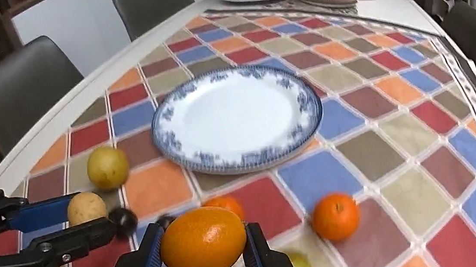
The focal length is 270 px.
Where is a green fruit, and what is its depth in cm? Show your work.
Position in the image: (108, 166)
Edges: (107, 146), (107, 190)
Size in the image = 190 − 146 = 44 px
Real size ≈ 4.7 cm
Depth = focal length × real size ÷ size in the image = 270 × 4.7 ÷ 44 = 28.8 cm
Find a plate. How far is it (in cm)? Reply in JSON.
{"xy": [241, 119], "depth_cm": 32.9}
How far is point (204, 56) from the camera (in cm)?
49.3
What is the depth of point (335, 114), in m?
0.31
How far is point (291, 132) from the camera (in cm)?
28.7
